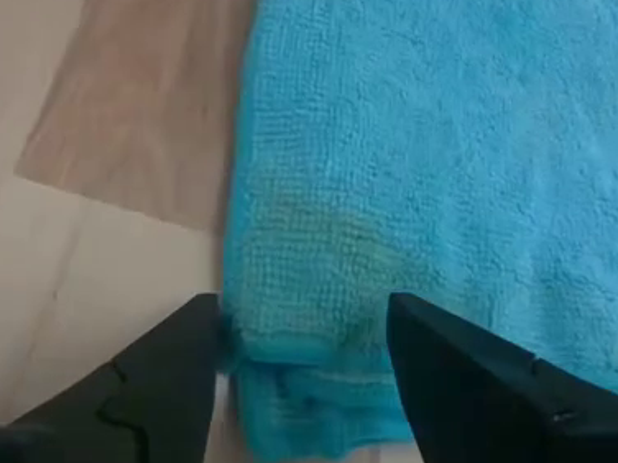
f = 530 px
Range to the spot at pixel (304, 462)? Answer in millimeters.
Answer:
111mm
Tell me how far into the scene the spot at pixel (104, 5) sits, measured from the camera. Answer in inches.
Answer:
4.8in
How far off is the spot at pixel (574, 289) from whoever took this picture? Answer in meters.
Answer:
0.147m
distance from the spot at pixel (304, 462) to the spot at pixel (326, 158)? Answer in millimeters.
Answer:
67mm
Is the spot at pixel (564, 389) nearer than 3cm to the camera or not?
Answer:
No
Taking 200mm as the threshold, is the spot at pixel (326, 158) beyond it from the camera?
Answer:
No
